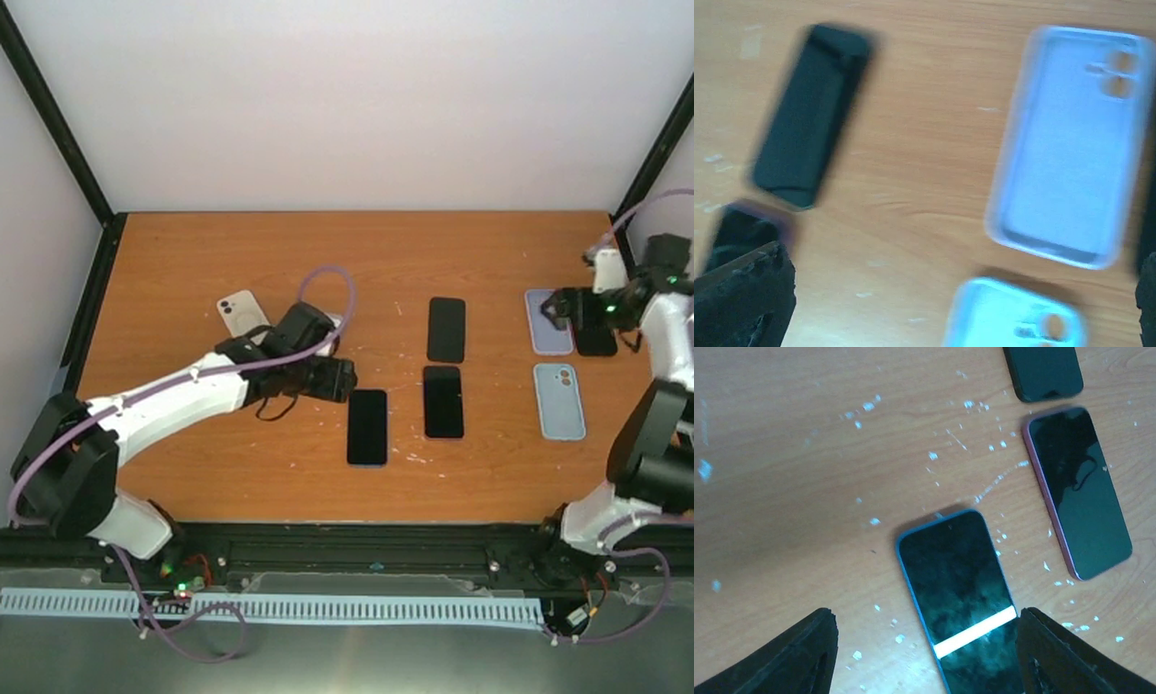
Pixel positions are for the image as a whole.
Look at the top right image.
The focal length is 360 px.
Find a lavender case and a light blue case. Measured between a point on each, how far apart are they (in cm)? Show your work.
Lavender case: pixel (1072, 146), depth ≈ 23.5 cm
Light blue case: pixel (1012, 325), depth ≈ 22.4 cm
Gap across the image ≈ 11.9 cm
Depth gap = 23.5 - 22.4 = 1.1 cm
Distance = √(gap across the image² + depth gap²) = √(11.9² + 1.1²) = 12.0 cm
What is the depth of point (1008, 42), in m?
0.265
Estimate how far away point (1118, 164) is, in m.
0.225
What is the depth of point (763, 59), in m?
0.321
